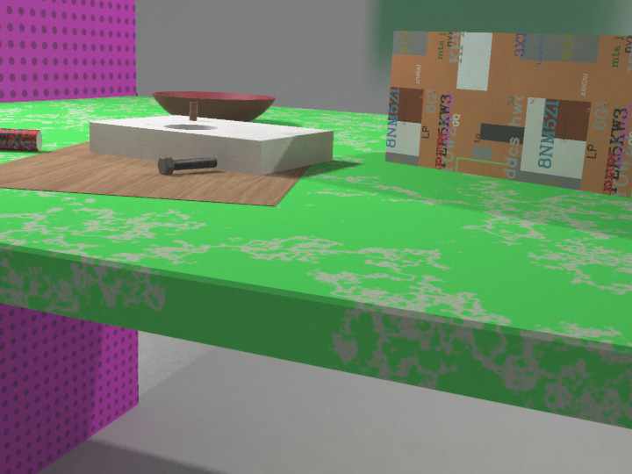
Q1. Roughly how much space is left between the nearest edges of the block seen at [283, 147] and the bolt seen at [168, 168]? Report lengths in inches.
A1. 0.2 in

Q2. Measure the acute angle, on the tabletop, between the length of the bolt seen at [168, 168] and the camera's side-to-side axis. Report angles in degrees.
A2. 42°

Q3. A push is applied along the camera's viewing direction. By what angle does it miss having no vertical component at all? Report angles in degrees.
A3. 13°

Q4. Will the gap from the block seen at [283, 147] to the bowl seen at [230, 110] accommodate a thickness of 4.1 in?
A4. yep

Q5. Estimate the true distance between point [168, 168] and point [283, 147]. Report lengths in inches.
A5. 3.7 in

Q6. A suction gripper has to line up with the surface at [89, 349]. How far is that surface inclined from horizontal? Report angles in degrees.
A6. 90°

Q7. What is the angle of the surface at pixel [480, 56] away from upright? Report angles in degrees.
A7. 0°

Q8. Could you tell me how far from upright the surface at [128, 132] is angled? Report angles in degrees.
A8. 0°

